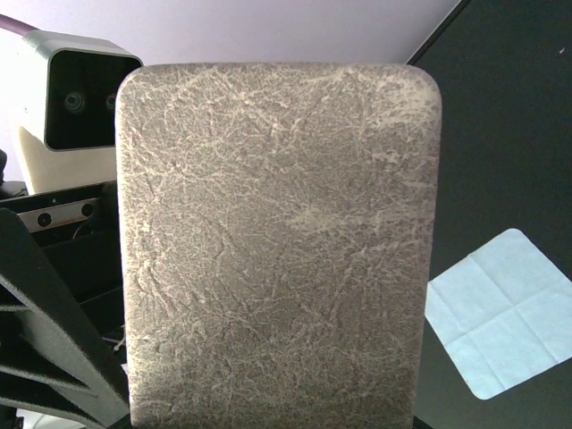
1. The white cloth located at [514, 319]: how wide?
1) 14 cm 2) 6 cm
1
